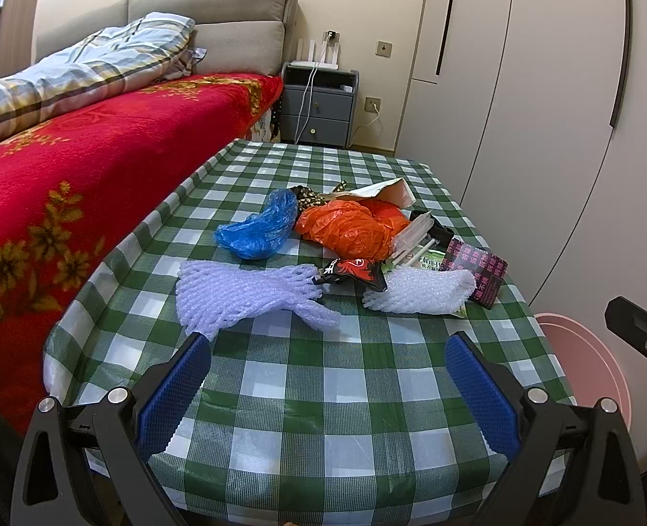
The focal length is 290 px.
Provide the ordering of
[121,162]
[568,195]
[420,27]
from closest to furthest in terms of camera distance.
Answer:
[121,162] < [568,195] < [420,27]

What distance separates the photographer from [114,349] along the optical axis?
0.19 m

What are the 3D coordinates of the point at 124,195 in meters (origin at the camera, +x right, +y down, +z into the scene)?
(-0.225, -0.074, 0.270)

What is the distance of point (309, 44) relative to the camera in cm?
125.6

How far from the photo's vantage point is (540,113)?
0.46 meters

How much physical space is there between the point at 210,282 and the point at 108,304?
11.4cm

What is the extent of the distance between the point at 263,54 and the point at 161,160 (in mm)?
1041

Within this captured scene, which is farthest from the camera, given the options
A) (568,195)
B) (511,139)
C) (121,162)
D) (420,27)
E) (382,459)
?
(420,27)

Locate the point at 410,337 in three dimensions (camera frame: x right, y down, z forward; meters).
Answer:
(0.079, 0.068, 0.253)

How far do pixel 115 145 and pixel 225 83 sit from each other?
0.67 meters

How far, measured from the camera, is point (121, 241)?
0.868ft

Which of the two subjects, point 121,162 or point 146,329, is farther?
point 121,162

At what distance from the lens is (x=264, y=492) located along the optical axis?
5.34 inches

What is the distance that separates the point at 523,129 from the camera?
527 millimetres

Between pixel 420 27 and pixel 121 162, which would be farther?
pixel 420 27

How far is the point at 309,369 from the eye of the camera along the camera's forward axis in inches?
8.54

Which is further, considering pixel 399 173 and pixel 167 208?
pixel 399 173

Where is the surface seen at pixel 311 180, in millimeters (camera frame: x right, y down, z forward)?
(-21, -145, 505)

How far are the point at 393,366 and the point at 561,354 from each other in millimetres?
358

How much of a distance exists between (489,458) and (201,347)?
0.695ft

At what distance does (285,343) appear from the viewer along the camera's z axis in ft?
0.77

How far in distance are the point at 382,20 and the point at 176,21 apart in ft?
3.47

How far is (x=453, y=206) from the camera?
49.7 centimetres
